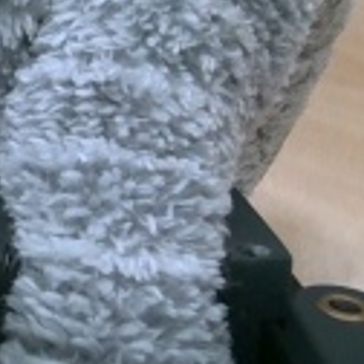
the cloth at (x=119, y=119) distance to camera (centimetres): 8
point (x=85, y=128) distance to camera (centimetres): 8
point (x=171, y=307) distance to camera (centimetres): 8
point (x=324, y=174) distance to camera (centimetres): 20
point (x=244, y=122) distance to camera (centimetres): 10
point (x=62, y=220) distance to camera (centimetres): 8
